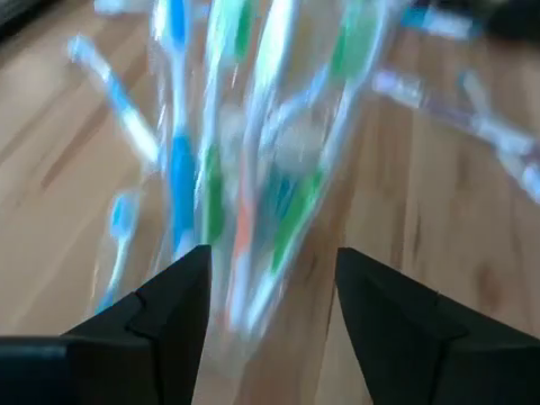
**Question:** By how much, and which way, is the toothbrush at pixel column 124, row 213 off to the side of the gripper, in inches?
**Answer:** From here, 3.7 inches to the left.

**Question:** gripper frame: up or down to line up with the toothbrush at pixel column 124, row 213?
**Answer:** It's down.

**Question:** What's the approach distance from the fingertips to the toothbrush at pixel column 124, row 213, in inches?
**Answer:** About 5.9 inches along the axis.

